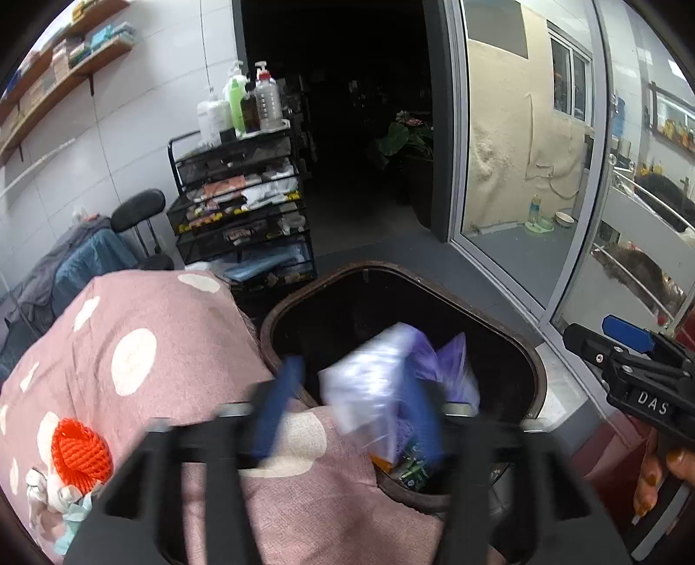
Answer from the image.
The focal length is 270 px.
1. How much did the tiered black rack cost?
The photo can't tell me what the rack cost.
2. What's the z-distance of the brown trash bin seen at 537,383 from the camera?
20.1 cm.
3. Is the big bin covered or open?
The big bin is open at the top.
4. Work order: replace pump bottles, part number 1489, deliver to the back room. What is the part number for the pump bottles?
Part number 1489
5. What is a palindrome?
A palindrome is a word or phrase that reads the same forwards and backwards.
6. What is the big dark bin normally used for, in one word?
Trash
